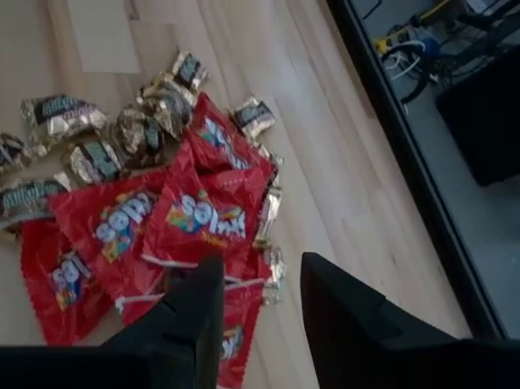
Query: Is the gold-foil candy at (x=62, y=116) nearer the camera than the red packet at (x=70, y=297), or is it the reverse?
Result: the red packet
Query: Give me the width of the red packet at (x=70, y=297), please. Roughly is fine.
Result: approx. 0.03 meters
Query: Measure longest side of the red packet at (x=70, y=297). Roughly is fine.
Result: approx. 0.06 meters
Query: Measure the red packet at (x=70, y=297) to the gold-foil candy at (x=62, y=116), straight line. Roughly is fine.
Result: approx. 0.11 meters
